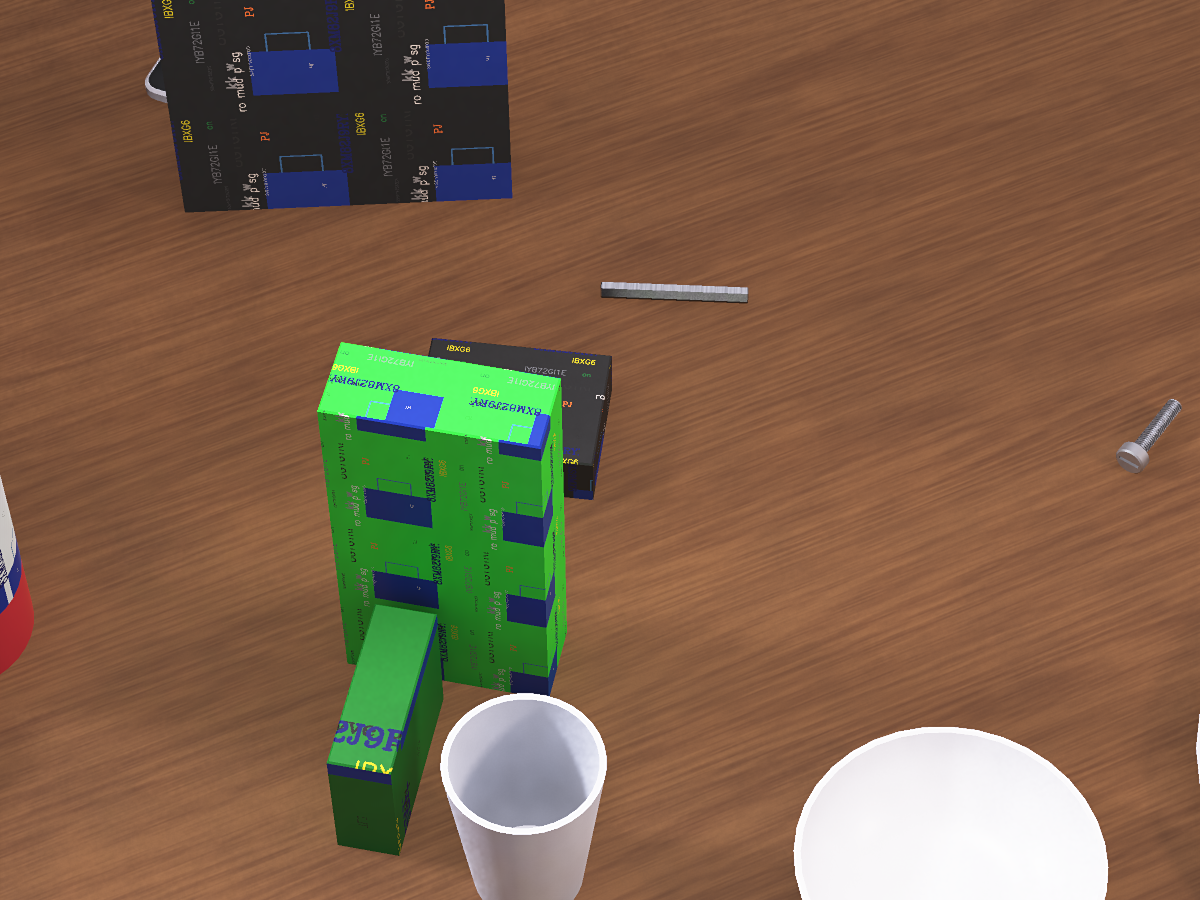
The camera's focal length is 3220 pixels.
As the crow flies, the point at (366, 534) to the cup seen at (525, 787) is 0.13 metres.
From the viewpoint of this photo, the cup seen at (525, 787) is 1.41 metres away.
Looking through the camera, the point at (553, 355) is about 1.56 metres away.
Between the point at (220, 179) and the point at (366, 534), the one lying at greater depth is the point at (220, 179).
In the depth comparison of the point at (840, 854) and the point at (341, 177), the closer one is the point at (840, 854).
